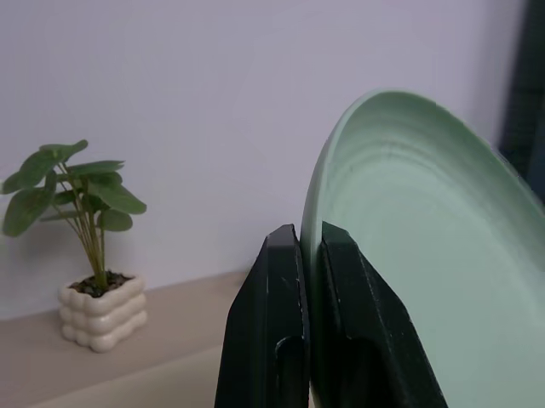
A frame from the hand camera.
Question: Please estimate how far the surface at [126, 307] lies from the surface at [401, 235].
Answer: Estimated: 422 mm.

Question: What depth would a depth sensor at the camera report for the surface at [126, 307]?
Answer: About 458 mm.

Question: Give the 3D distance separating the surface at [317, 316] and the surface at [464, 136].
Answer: 160 mm

